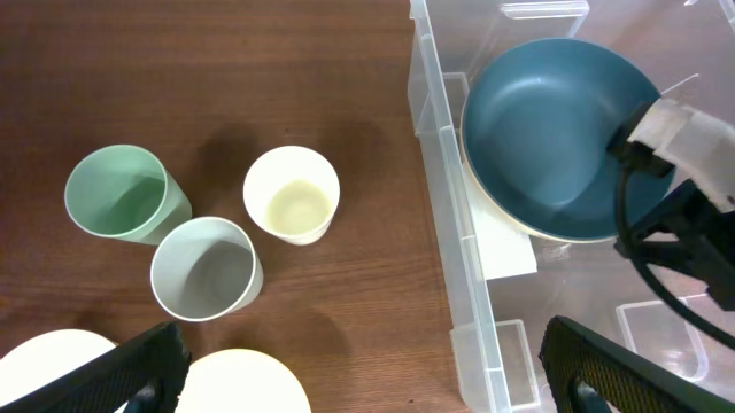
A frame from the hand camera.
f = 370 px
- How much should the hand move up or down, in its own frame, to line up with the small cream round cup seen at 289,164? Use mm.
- The TCP, moving up or down in the gripper frame to center on the small cream round cup seen at 289,164, needs to go 39 millimeters down.
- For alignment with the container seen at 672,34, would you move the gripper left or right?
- To reach the container seen at 672,34, the hand has to go right.
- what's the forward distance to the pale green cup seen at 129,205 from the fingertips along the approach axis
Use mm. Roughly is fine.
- The pale green cup seen at 129,205 lies ahead of the gripper tips, along the gripper axis, by 245 millimeters.
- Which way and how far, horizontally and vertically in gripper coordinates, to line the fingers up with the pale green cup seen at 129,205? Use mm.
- The sideways and vertical offset from the gripper's axis to the pale green cup seen at 129,205 is 228 millimeters left and 81 millimeters down.
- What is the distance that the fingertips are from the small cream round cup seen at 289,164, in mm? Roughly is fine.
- Right now, the small cream round cup seen at 289,164 is 254 millimeters from the gripper tips.
